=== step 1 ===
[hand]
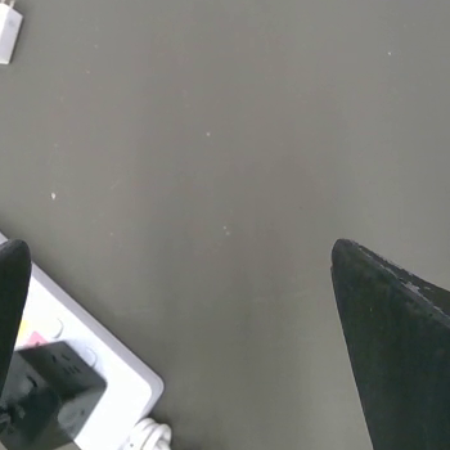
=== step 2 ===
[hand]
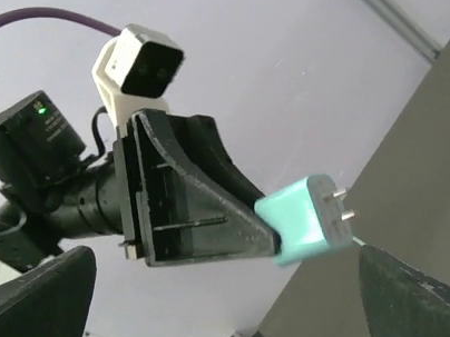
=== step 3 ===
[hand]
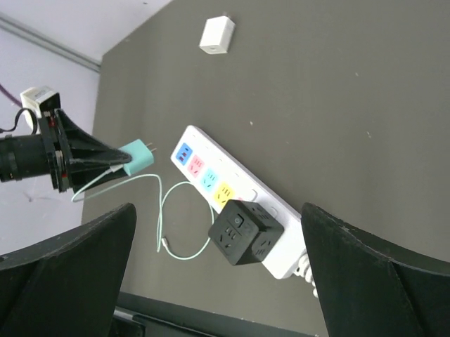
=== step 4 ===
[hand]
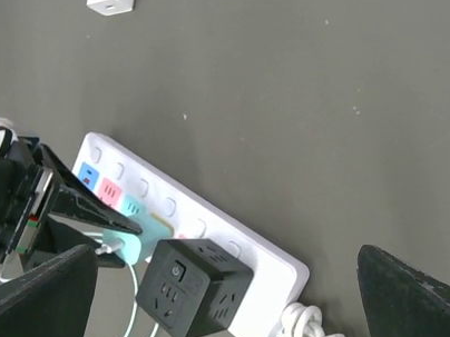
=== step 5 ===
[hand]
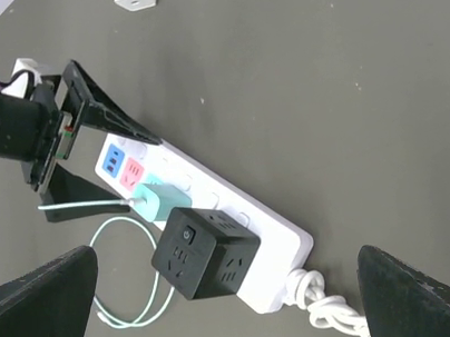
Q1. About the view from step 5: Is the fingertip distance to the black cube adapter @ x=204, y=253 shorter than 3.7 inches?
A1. no

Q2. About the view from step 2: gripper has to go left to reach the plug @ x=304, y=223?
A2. no

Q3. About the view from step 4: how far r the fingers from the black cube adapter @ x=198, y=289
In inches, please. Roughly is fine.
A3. around 7 inches

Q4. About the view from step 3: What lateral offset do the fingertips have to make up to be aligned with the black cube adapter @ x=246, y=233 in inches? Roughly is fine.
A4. 1 inch to the right

